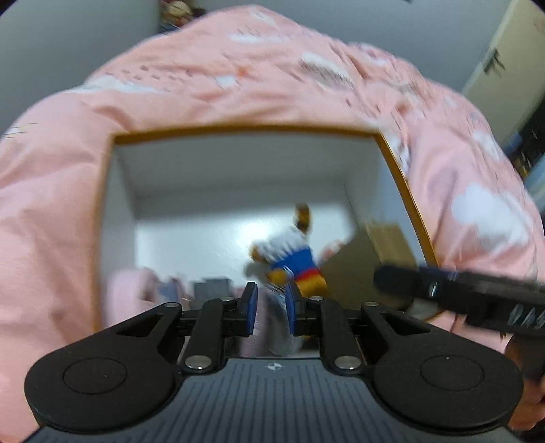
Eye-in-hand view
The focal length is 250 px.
[INFO] 3D distance between pixel column 124, row 169 and pixel column 171, row 46 (meters): 0.535
[INFO] pixel column 261, row 27 range from camera (meters): 0.771
[INFO] depth separation pixel column 339, row 185 to pixel column 171, row 46 (meters): 0.161
[INFO] pixel column 474, row 107 z-depth (meters): 1.000
